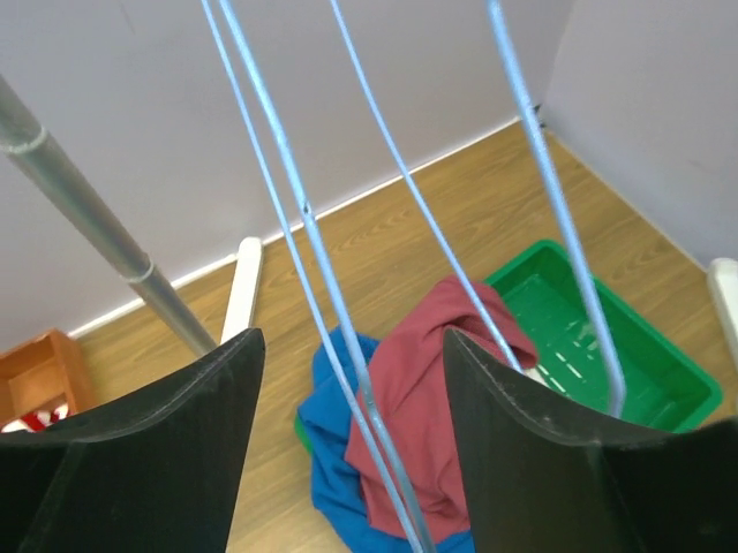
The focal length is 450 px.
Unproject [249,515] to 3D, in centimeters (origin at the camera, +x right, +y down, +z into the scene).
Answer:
(-12.9, 24.6, 47.1)

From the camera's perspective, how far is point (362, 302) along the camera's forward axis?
0.584 m

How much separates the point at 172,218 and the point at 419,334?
326mm

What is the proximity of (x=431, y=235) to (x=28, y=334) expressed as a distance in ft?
1.730

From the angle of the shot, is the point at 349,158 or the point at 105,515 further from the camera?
the point at 349,158

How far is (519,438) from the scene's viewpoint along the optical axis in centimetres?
7.4

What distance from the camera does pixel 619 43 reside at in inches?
22.87

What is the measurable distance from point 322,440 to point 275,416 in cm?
11.5

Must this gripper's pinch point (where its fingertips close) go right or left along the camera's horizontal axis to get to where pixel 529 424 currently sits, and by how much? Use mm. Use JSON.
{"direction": "right", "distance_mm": 32}

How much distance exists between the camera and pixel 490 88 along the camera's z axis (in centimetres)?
65.0

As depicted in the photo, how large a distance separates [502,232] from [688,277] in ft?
0.797

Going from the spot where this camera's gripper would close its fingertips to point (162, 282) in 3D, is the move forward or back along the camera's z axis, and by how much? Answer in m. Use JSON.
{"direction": "forward", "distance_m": 0.189}

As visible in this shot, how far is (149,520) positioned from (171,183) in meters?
0.484

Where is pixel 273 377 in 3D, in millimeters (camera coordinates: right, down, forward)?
(-118, 115, 542)

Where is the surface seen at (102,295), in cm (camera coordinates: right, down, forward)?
(-34.0, 1.7, 56.5)

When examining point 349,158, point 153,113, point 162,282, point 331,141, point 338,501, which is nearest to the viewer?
point 162,282

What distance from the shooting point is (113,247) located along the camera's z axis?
11.14 inches

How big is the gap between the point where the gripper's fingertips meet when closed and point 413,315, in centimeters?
31.6

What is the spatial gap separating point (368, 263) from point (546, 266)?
0.228m

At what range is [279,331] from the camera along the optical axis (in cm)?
57.1

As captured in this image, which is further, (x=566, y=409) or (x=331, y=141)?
(x=331, y=141)

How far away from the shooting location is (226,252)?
626 millimetres

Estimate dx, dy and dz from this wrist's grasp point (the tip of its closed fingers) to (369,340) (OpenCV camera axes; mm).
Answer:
(4, 42, 325)

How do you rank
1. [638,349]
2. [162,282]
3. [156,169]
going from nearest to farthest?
[162,282]
[156,169]
[638,349]

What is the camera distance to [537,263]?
56.3cm

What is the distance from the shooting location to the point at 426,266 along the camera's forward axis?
60.6 cm

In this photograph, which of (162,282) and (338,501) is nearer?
(162,282)
